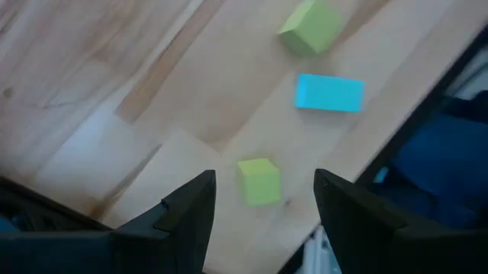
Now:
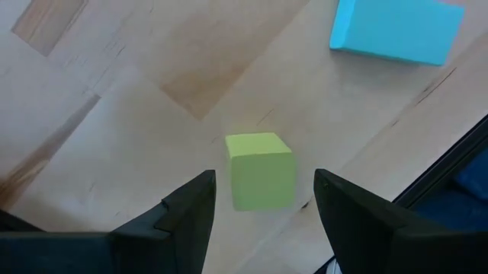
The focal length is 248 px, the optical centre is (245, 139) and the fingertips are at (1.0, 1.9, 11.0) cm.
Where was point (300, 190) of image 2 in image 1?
[284, 192]
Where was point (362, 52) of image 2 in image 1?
[315, 109]
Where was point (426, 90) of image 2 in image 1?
[351, 127]
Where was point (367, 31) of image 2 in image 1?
[316, 99]
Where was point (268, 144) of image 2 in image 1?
[264, 165]
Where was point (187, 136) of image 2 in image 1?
[214, 165]
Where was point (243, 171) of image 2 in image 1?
[250, 183]
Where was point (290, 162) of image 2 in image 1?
[278, 176]
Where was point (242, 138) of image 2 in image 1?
[248, 163]
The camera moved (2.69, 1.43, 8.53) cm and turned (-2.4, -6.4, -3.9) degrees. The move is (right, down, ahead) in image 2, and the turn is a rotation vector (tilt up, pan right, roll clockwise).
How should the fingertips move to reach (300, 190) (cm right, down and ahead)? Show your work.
In image 1: (284, 192)
Lens distortion: small
Without the rotation = (284, 192) rotated by (2.4, 6.4, 3.9) degrees = (309, 186)
Parallax in x = 309 − 300 = 9 px, too small to triangulate
Depth by eye ≈ 16.4 cm
Right of the camera = (x − centre x) × depth ÷ focal length = (300 − 245) × 16.4 ÷ 248 = 3.6 cm
Down from the camera = (y − centre y) × depth ÷ focal length = (190 − 139) × 16.4 ÷ 248 = 3.4 cm
Offset = (right, down, depth) − fingertips = (3.6, 3.4, 16.4) − (1.0, 1.9, 11.0) = (2.6, 1.5, 5.4) cm
Between the fingers? no
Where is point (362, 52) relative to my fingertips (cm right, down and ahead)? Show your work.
In image 1: (315, 109)
Lens distortion: small
Without the rotation = (315, 109) rotated by (2.4, 6.4, 3.9) degrees = (349, 103)
Parallax in y = 103 − 52 = 51 px
Pixels from centre = 103 − 139 = -36 px
Depth = (focal length × move down − pixels from centre × move ahead) ÷ parallax = (248 × 1.43 − (-36) × 8.53) ÷ 51 = (354.64 − (-307.08)) ÷ 51 = 661.72 ÷ 51 = 13.0 cm
Right of the camera = (x − centre x) × depth ÷ focal length = (362 − 245) × 13.0 ÷ 248 = 6.1 cm
Down from the camera = (y − centre y) × depth ÷ focal length = (52 − 139) × 13.0 ÷ 248 = -4.6 cm
Offset = (right, down, depth) − fingertips = (6.1, -4.6, 13.0) − (1.0, 1.9, 11.0) = (5.1, -6.5, 2.0) cm
Between the fingers? no
